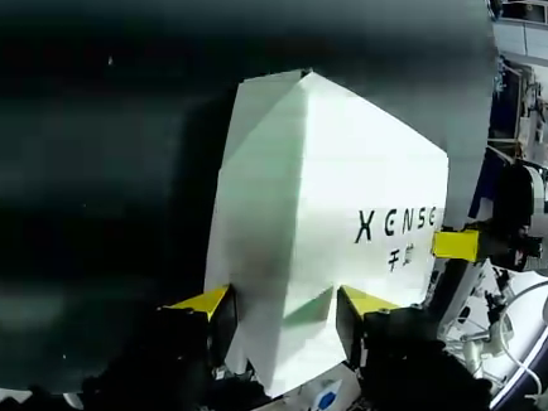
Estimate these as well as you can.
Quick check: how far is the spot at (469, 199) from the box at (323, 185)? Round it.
Roughly 61 cm.
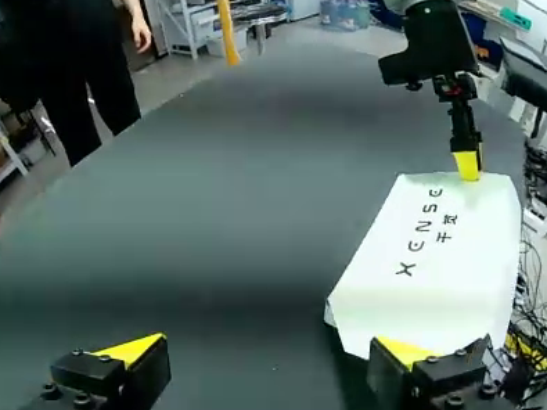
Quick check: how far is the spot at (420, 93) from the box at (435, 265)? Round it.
Roughly 49 cm.
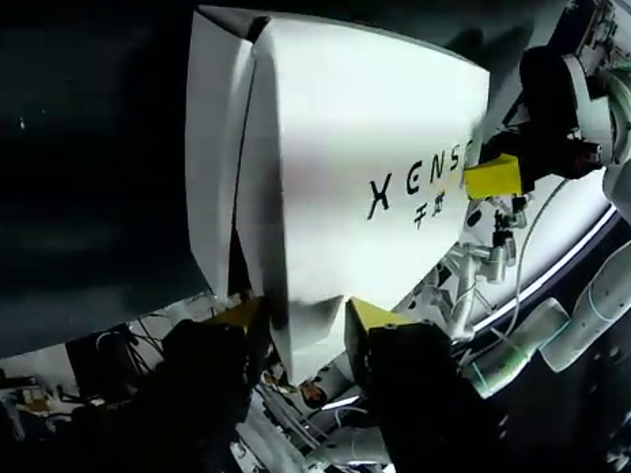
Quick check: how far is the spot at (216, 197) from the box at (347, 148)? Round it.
Roughly 5 cm.
